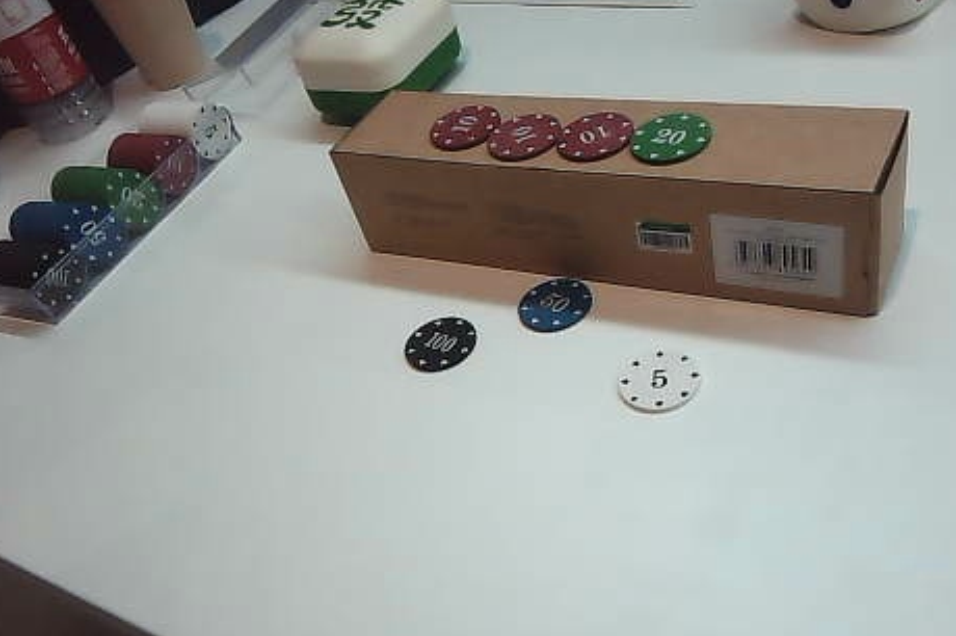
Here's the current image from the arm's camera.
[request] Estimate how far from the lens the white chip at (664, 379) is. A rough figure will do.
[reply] 44 cm
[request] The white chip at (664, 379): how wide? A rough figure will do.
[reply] 4 cm
